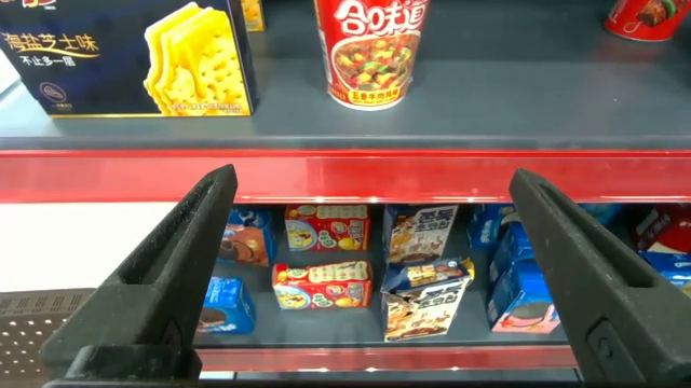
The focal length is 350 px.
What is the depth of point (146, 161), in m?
0.255
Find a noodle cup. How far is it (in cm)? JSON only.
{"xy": [369, 54], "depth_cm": 24.9}
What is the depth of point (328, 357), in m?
0.550
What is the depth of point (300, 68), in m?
0.328
